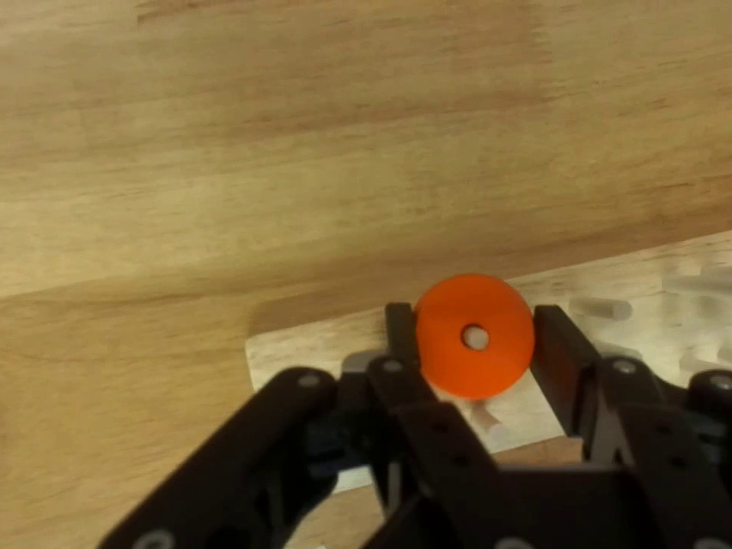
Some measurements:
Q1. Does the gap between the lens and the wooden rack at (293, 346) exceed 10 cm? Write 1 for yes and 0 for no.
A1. 1

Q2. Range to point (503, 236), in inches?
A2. 7.5

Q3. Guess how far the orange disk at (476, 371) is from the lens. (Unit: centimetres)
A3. 15.9

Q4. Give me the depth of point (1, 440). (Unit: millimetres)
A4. 174

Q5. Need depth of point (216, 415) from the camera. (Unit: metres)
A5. 0.180

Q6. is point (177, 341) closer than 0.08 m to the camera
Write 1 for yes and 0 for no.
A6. 0

